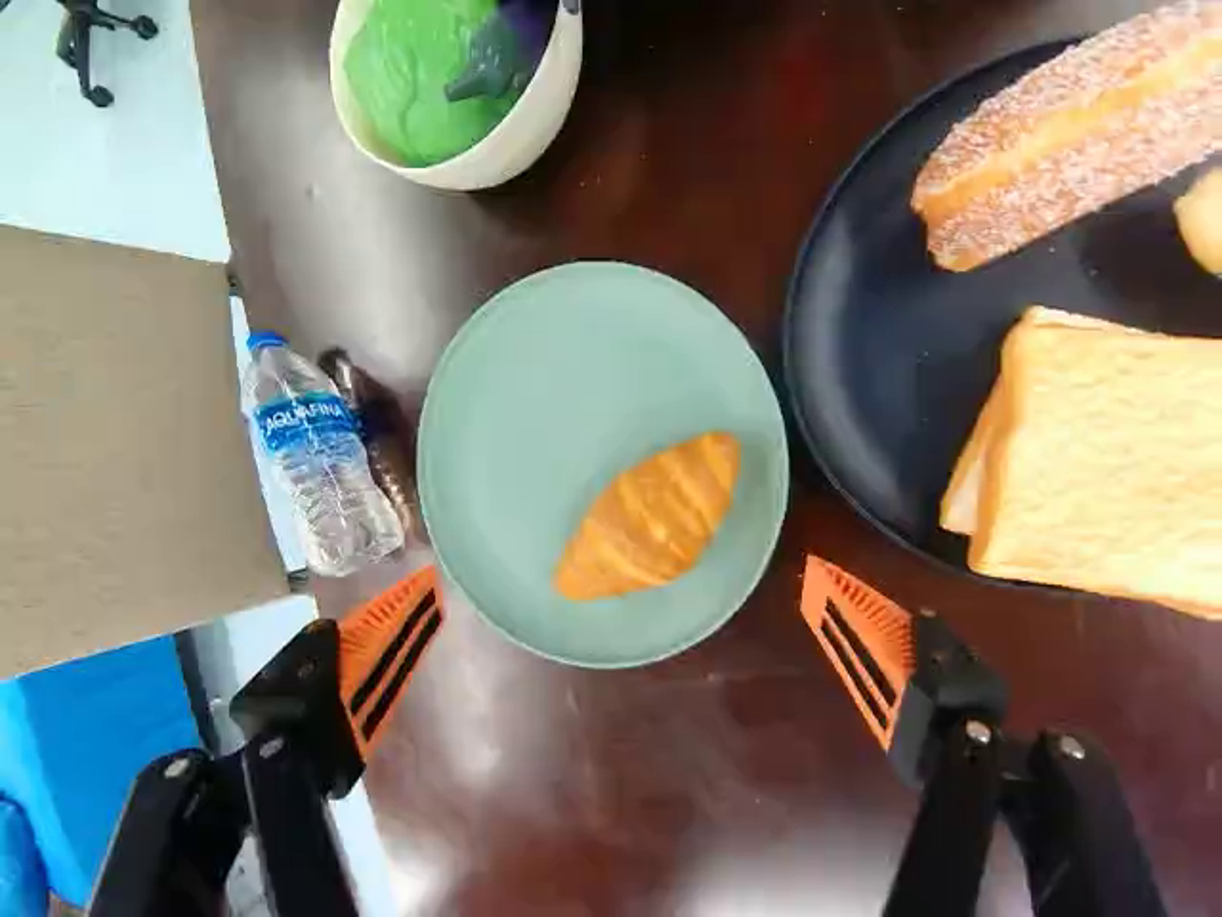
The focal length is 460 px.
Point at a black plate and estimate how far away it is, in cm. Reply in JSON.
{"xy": [892, 339], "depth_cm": 23.8}
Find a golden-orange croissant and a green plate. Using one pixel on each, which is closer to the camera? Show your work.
Golden-orange croissant: pixel (646, 530), depth ≈ 25.0 cm
Green plate: pixel (592, 363), depth ≈ 29.7 cm
Depths: 25.0 < 29.7
Answer: golden-orange croissant
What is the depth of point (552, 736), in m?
0.331
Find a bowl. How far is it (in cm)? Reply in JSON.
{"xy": [510, 148], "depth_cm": 26.2}
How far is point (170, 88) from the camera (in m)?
1.575
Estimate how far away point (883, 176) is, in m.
0.231
